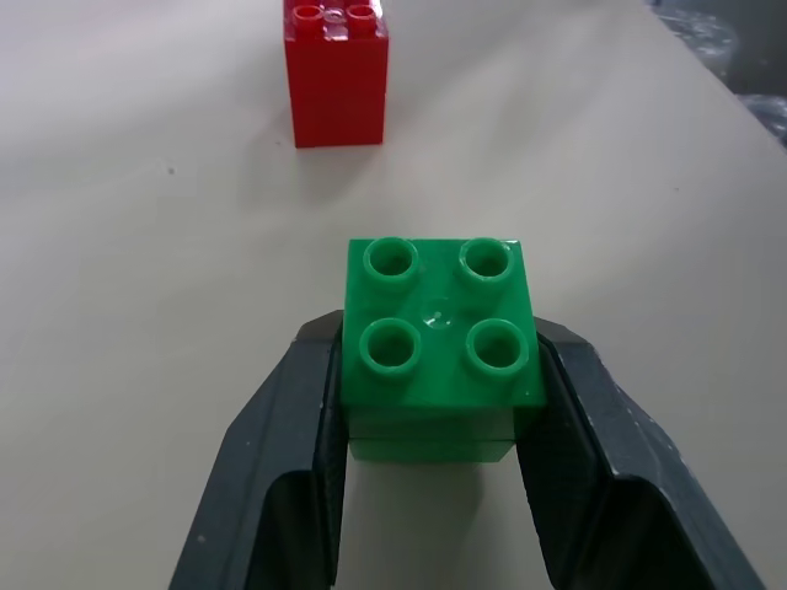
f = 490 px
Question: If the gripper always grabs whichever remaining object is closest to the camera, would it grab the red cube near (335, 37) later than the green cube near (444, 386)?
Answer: Yes.

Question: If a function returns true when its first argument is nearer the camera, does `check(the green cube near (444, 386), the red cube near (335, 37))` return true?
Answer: Yes.

